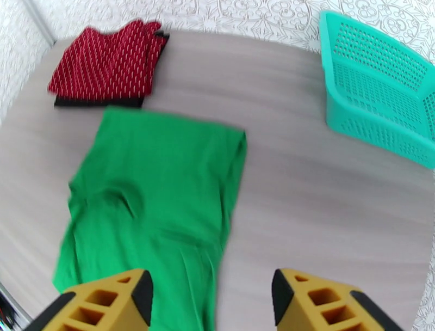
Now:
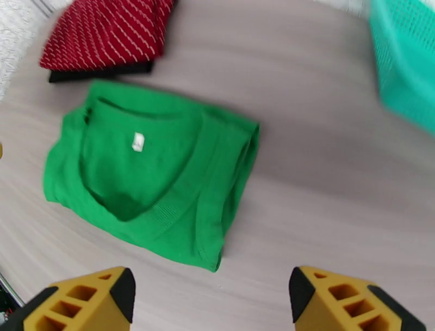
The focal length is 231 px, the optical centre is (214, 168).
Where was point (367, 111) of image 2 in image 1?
[315, 134]
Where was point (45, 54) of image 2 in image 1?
[54, 81]
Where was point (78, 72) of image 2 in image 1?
[80, 101]
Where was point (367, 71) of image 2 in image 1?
[318, 102]
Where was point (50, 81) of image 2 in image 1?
[55, 105]
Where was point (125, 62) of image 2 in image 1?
[121, 96]
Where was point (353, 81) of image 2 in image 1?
[304, 112]
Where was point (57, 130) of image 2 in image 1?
[60, 148]
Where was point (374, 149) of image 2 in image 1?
[321, 165]
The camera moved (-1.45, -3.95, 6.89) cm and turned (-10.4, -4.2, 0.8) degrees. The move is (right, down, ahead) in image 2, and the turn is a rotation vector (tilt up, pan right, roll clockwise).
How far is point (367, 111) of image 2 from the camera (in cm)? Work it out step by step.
Same point in image 1: (315, 134)
Lens distortion: too large to triangulate
Estimated depth: about 23.5 cm
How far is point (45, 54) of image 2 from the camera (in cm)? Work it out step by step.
Same point in image 1: (54, 81)
Lens distortion: too large to triangulate
Estimated depth: about 27.0 cm
